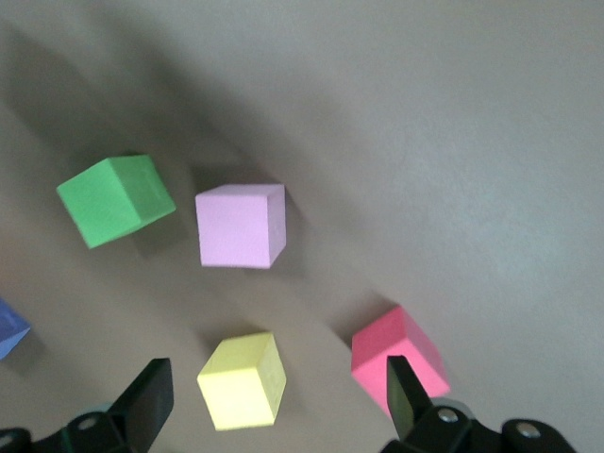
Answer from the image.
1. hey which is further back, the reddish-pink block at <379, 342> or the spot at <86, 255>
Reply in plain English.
The spot at <86, 255> is the farther one.
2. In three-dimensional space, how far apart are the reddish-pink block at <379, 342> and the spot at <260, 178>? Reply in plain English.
It comes to 7.2 in.
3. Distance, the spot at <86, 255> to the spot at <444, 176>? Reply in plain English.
14.8 in
